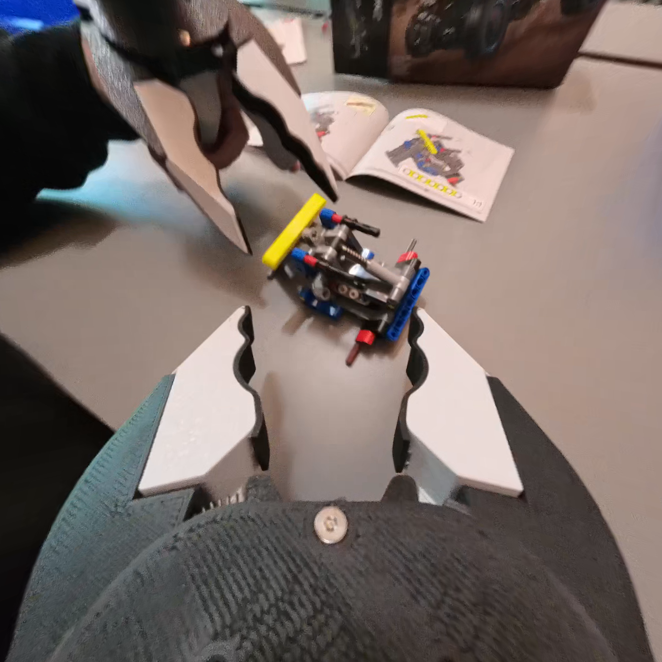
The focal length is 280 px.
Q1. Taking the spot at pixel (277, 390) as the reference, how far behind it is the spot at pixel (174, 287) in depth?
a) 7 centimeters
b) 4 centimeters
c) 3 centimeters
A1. b

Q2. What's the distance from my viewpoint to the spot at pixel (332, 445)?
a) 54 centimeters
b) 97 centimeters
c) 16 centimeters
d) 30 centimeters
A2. c

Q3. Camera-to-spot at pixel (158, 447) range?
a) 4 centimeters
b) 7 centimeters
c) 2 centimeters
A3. b

